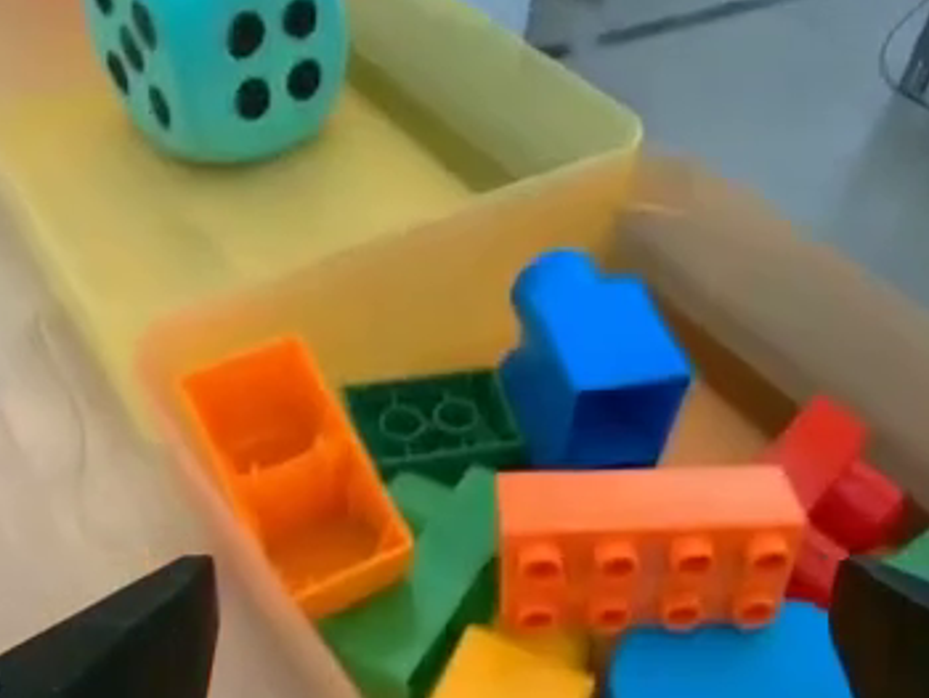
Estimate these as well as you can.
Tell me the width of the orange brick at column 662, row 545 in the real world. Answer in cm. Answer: 3.4 cm.
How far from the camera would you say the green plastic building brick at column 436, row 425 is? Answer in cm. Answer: 25.0 cm.
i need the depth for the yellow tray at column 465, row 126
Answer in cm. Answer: 35.7 cm.
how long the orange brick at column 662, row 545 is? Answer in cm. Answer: 6.2 cm.
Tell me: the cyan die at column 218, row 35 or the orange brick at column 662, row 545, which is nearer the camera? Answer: The orange brick.
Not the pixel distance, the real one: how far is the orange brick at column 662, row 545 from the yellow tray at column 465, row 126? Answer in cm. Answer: 23.7 cm.
